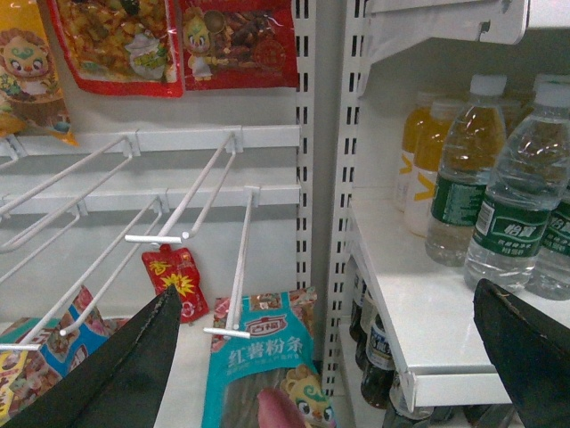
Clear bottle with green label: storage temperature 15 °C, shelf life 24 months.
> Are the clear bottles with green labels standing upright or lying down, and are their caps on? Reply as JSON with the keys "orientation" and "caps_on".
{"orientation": "upright", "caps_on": true}
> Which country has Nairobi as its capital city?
Nairobi is the capital of Kenya.
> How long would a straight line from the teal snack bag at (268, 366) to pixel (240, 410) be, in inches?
Roughly 2.9 inches
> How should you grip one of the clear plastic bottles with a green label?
Hold it around the middle with gentle, steady pressure so the thin plastic doesn't crumple.
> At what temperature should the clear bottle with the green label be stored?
It should be stored at 15 °C.
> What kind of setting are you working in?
Store-style display shelving
